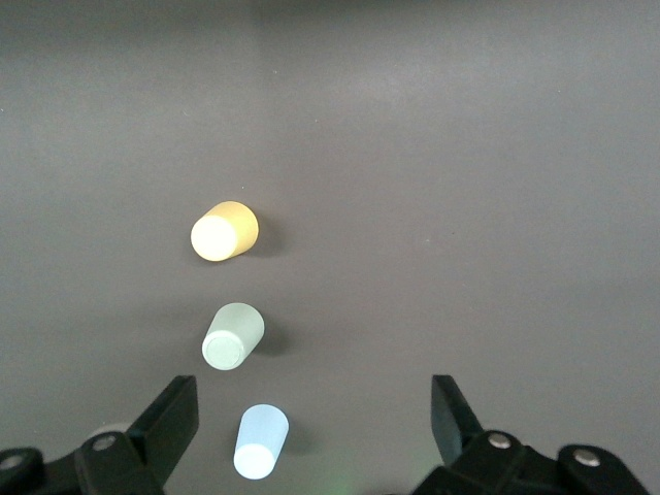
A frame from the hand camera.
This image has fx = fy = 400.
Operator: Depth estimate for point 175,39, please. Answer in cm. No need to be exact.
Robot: 52
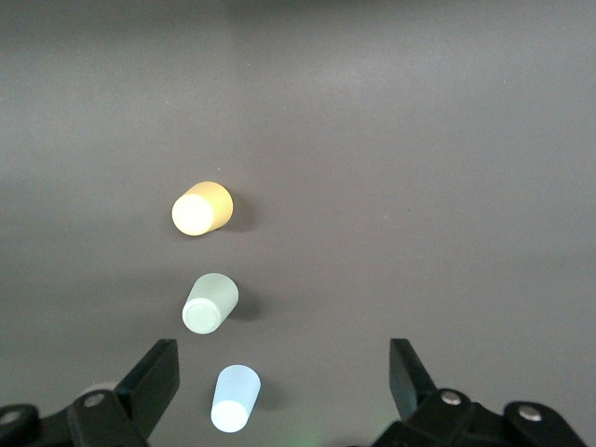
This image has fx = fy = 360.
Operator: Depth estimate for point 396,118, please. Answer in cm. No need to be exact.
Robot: 54
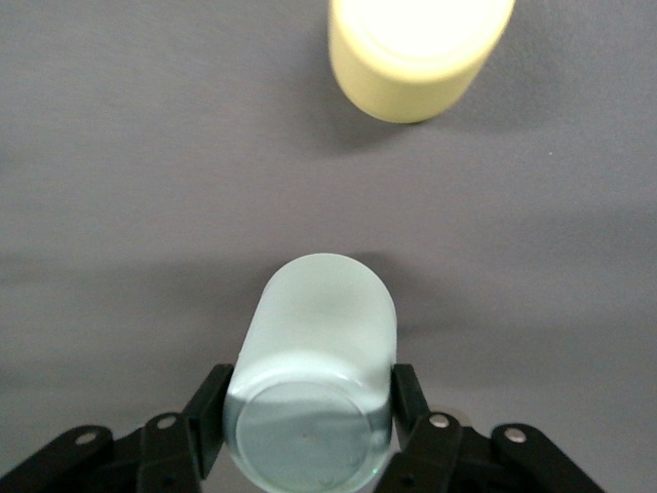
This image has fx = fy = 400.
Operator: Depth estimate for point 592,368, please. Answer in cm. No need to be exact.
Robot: 24
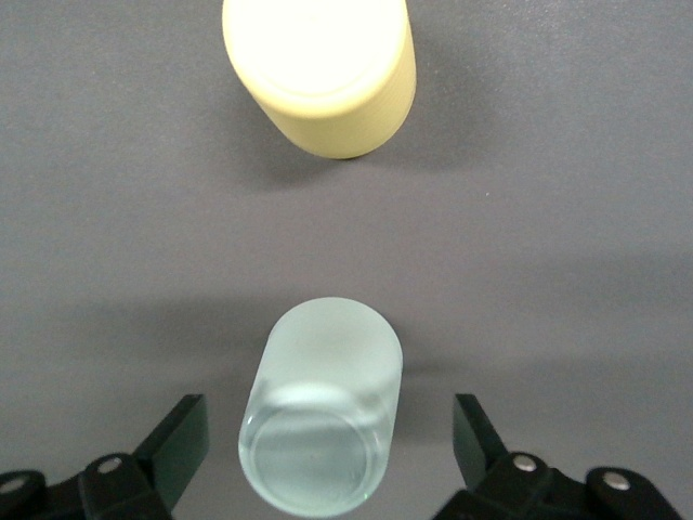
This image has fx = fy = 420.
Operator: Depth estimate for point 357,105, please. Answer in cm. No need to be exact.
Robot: 13
